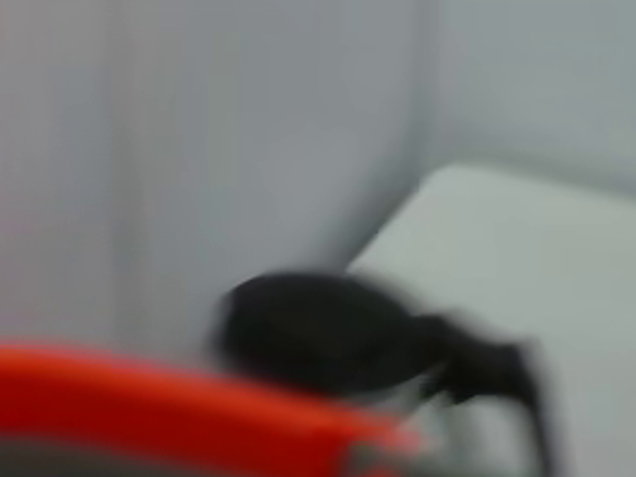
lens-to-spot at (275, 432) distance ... 0.373 metres
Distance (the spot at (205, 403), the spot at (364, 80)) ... 0.426 metres
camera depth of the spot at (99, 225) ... 0.552 metres
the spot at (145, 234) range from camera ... 0.586 metres
